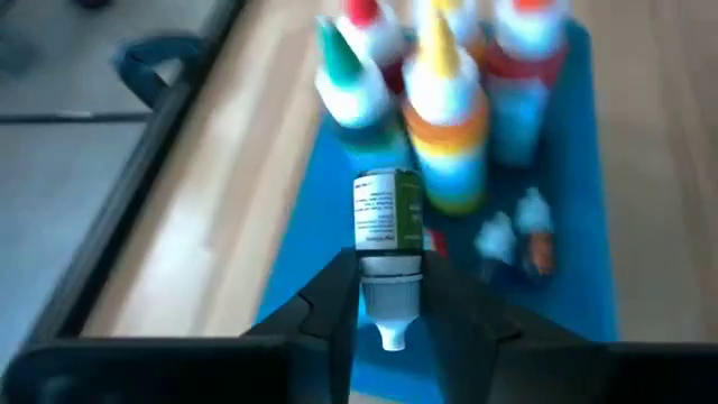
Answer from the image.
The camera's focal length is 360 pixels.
Against the green-labelled food-coloring bottle at column 388, row 213 as a reference, what is the depth of the standing bottles at column 450, row 124 relative to the camera? Answer farther or closer. Farther.
Along the image's horizontal axis, which side of the jaws does the standing bottles at column 450, row 124 fall on? Right.
If the green-labelled food-coloring bottle at column 388, row 213 were slid to the standing bottles at column 450, row 124, which way would it move in the image, down or up? Up.
